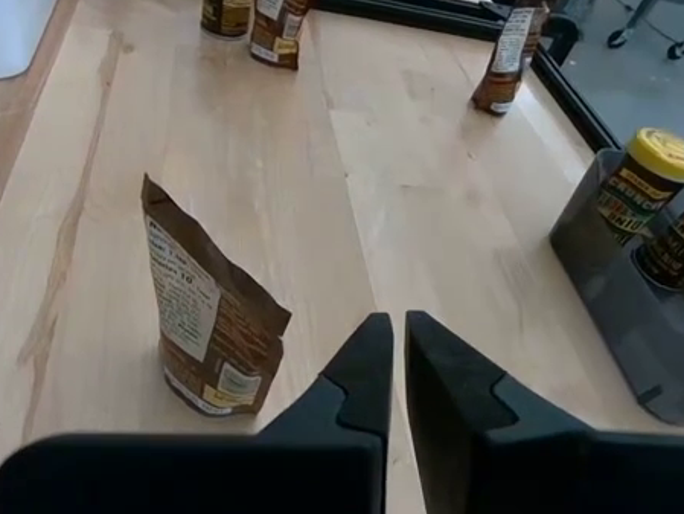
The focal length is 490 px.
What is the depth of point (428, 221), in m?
0.40
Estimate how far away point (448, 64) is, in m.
0.59
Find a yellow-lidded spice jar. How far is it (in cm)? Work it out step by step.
Position in the image: (660, 165)
Opposite edges: (622, 160), (664, 204)
Size in the image = sqrt((664 - 622)^2 + (204 - 160)^2) = 61 px
Physical size ≈ 4.5 cm
Distance = focal length * physical size / size in the image = 490 * 4.5 / 61 = 36.1 cm
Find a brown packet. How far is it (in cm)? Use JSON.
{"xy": [224, 319], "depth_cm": 19.6}
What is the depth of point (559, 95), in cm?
60.1
